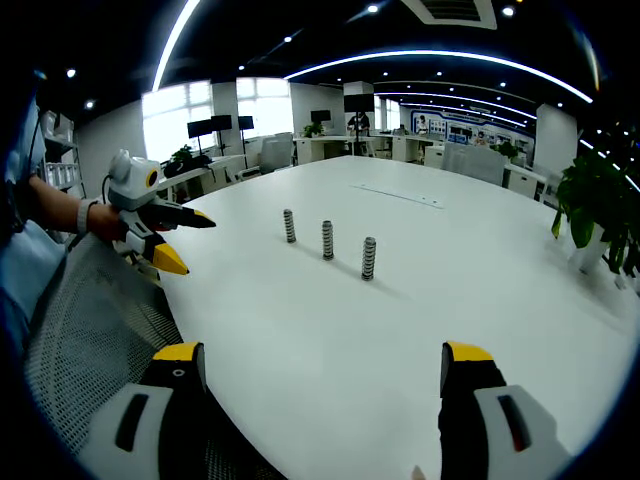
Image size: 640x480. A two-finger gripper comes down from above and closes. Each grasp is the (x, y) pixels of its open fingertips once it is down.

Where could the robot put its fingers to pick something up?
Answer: [[348, 257], [388, 262]]

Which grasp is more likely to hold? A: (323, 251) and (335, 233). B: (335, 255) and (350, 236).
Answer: A

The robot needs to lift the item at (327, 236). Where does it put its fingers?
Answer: [[310, 242], [346, 240]]

